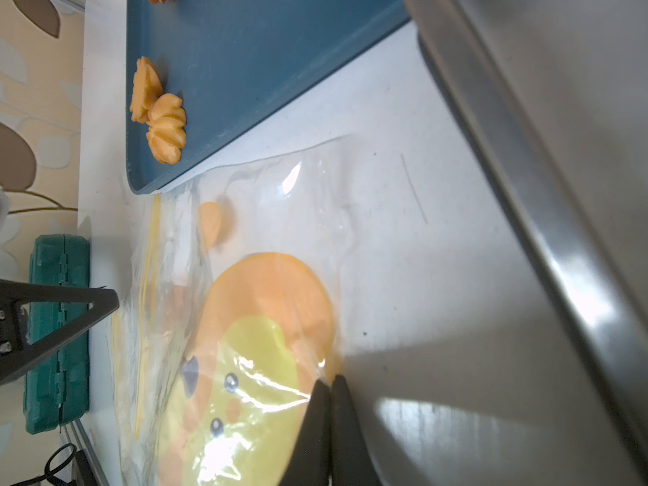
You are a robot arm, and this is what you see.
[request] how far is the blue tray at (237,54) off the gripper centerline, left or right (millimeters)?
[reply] 47 mm left, approximately.
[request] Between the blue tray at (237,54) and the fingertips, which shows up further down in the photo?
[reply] The fingertips are further down in the photo.
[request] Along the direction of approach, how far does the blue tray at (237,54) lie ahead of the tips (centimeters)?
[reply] 10.1 cm or so.
